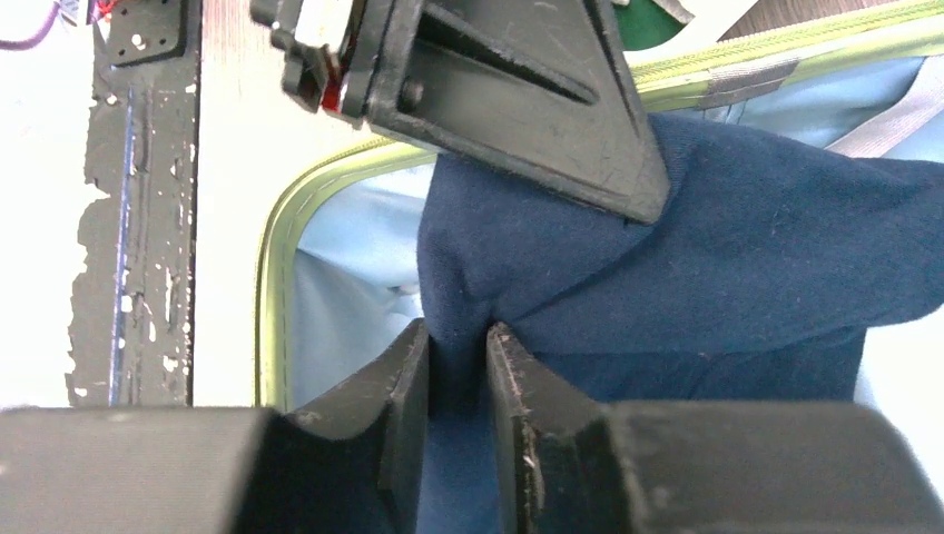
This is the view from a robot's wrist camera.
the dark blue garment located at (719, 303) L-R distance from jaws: right by 8.6cm
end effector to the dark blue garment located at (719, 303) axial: 1.1cm
